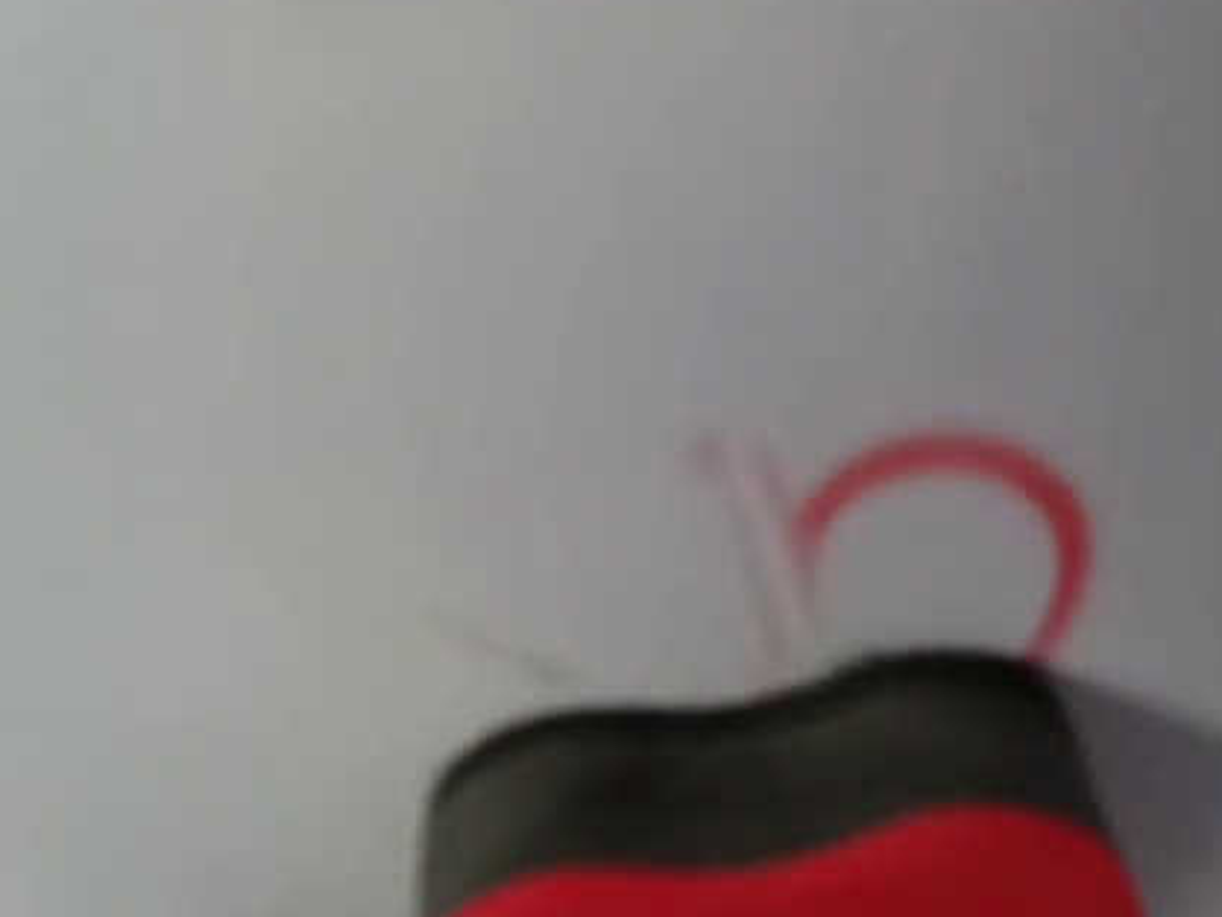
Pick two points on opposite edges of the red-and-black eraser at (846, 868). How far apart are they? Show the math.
Actual span ≈ 3.7 cm
Opposite edges: (423, 868), (1123, 868)
Apparent span = 1123 − 423 = 700 px
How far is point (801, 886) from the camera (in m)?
0.071
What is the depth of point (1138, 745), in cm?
8.8
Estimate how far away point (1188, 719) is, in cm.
8.8
